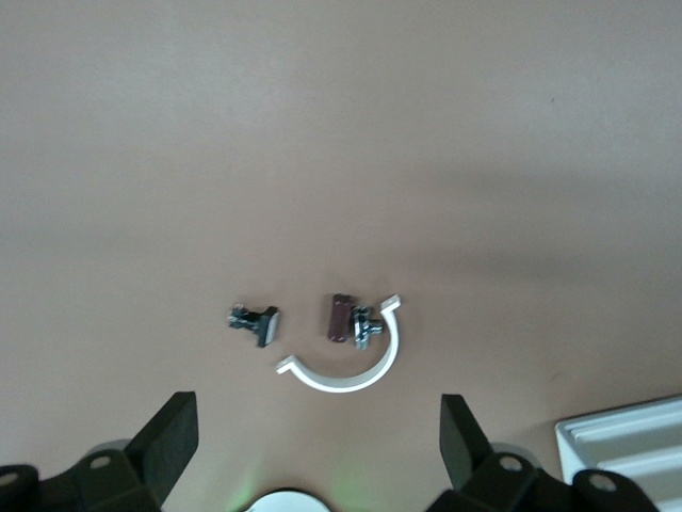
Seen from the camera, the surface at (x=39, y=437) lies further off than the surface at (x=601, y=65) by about 170 millimeters.
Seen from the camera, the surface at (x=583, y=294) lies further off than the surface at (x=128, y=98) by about 74 millimeters.
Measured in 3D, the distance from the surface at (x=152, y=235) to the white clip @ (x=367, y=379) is 354 millimeters.
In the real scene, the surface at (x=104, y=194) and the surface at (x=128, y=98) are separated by 125 millimeters, point to point.
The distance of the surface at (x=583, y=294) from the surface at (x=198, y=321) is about 536 millimeters.
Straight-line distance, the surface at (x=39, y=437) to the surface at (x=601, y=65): 943 millimeters.
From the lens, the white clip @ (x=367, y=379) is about 593 millimeters away.
